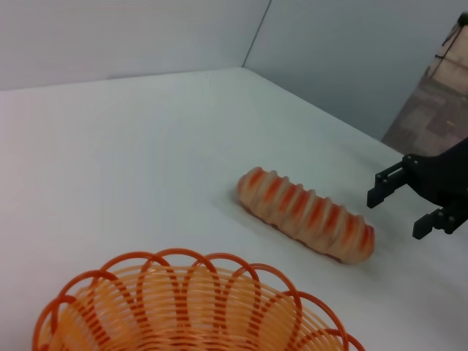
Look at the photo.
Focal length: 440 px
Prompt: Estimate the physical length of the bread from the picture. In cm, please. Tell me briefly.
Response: Roughly 14.2 cm at its longest.

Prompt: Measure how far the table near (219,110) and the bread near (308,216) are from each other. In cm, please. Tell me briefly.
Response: My estimate is 27.8 cm.

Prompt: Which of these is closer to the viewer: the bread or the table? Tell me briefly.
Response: Going with the bread.

